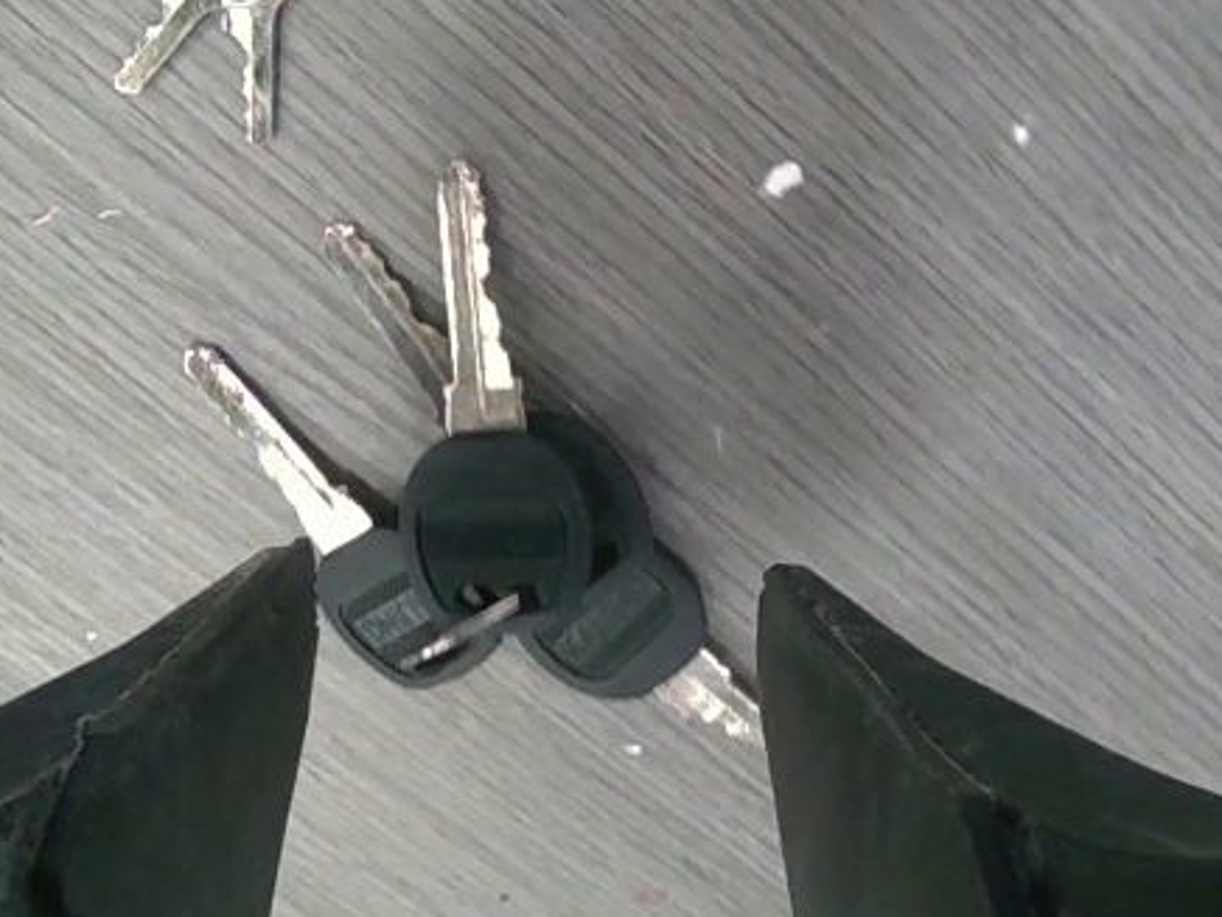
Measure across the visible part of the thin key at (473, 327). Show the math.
True size ≈ 3.6 cm
Opposite edges: (453, 164), (487, 431)
Size in the image = √((487 - 453)² + (431 - 164)²) = 269 px
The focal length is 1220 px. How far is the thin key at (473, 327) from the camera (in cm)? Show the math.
Depth = focal length · true size / size in the image = 1220 · 3.6 / 269 = 16.3 cm
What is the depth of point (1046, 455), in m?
0.167
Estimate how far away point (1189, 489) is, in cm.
16.7
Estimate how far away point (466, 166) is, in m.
0.158
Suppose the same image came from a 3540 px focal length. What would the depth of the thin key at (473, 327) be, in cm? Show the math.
Depth = focal length · true size / size in the image = 3540 · 3.6 / 269 = 47.4 cm
